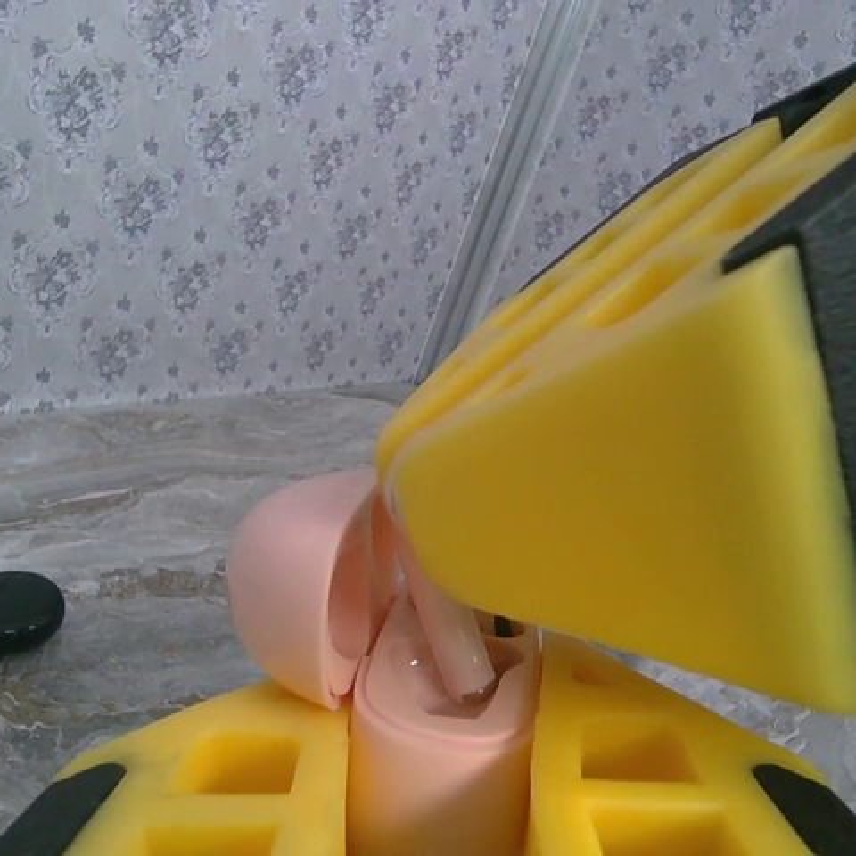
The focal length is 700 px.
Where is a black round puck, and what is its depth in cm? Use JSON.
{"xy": [11, 614], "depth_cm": 34.5}
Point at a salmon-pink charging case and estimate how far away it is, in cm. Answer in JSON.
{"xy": [432, 760], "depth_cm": 6.6}
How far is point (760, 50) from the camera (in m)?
0.724
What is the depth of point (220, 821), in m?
0.056
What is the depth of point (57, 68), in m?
0.454
